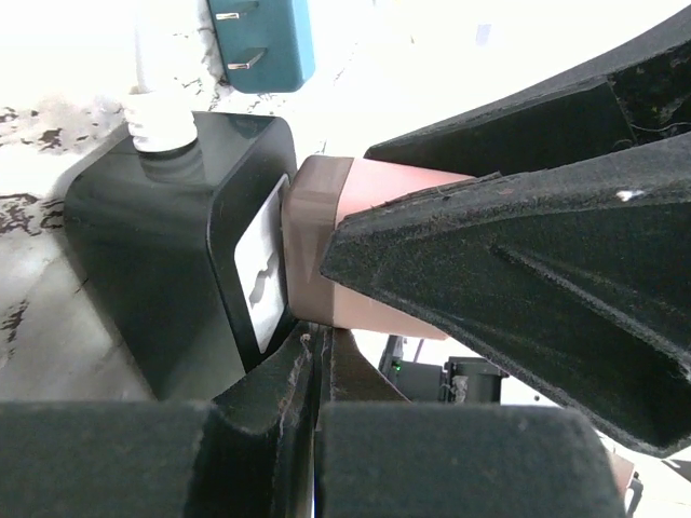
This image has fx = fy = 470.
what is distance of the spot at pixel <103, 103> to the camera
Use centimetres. 10.3 cm
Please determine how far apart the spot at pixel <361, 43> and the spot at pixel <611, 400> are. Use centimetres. 27.8 cm
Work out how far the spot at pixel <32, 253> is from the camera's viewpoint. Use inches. 3.5 in
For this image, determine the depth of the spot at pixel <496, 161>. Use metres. 0.116 m
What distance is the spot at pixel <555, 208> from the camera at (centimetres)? 7.8 cm
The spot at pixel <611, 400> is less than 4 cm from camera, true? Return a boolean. false
